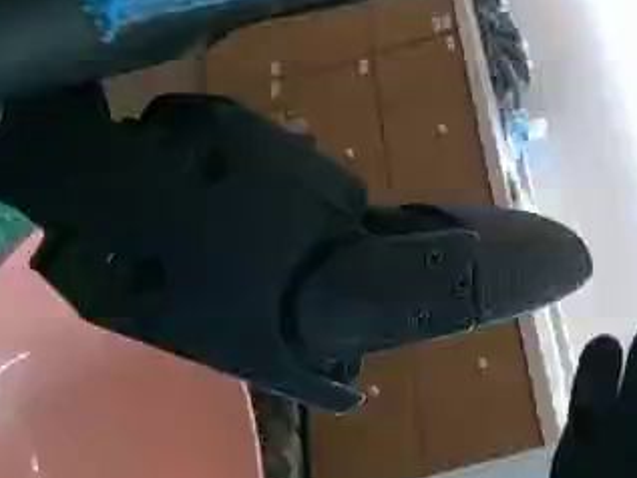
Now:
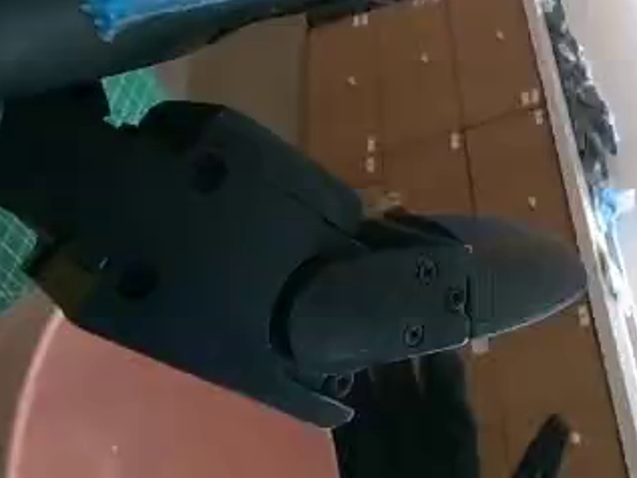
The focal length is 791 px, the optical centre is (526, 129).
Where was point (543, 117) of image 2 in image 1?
[454, 43]
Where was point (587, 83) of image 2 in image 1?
[502, 9]
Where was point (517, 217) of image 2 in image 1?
[427, 145]
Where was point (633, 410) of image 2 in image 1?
[541, 335]
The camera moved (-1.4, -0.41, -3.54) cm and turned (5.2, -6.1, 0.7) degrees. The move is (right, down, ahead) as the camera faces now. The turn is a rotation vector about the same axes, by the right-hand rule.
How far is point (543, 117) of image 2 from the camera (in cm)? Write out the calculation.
In image 1: (454, 43)
Lens distortion: small
Without the rotation = (454, 43) rotated by (-5.2, 6.1, -0.7) degrees = (538, 116)
Disparity in x = 538 - 543 = -5 px, too small to triangulate
Estimated depth ≈ 240.1 cm
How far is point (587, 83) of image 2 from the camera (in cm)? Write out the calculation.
In image 1: (502, 9)
Lens distortion: small
Without the rotation = (502, 9) rotated by (-5.2, 6.1, -0.7) degrees = (585, 81)
Disparity in x = 585 - 587 = -2 px, too small to triangulate
Estimated depth ≈ 281.2 cm
